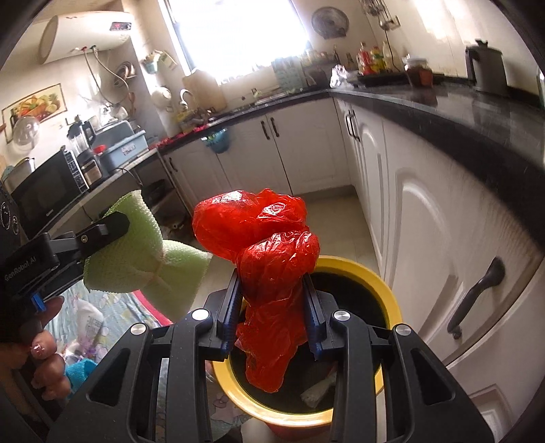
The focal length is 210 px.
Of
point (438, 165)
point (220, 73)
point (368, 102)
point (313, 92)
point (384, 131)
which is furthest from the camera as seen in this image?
point (220, 73)

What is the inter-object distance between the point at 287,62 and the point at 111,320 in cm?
185.0

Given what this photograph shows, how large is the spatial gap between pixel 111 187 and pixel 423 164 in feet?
5.893

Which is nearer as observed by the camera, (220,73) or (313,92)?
(313,92)

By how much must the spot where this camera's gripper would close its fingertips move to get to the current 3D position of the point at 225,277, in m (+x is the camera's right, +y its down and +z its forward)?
(-0.259, 0.270, 1.011)

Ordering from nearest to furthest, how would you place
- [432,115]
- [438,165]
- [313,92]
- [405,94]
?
[432,115], [438,165], [405,94], [313,92]

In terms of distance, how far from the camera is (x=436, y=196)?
197 mm

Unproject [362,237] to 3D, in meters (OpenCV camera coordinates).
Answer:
(0.482, 0.071, 1.027)

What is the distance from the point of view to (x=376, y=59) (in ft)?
2.885

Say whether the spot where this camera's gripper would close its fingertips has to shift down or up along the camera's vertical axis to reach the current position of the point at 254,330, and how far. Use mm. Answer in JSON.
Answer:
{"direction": "down", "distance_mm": 19}

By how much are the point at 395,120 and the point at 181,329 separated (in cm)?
30.4

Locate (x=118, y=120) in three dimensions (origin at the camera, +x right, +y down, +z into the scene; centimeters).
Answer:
(-116.3, -78.8, 113.0)

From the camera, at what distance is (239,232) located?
0.122 meters

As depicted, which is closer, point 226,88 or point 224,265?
point 224,265

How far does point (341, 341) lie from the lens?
0.213ft

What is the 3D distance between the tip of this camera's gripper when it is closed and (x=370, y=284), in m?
0.209

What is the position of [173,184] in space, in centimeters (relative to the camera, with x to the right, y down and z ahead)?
(-75.6, -30.4, 147.6)

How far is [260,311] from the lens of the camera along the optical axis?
0.100 m

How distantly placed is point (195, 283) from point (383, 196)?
1.712ft

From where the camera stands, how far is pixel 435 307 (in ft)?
0.704

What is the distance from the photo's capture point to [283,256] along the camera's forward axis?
0.104 metres

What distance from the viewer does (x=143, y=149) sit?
1.256 meters

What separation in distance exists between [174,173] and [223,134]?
0.573 m

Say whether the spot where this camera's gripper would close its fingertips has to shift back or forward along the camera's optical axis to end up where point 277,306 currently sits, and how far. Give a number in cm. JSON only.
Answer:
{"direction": "back", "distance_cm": 3.0}

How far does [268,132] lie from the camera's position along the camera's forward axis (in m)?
1.184

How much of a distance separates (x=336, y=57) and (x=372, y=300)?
1.639 m

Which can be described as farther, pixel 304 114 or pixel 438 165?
pixel 304 114
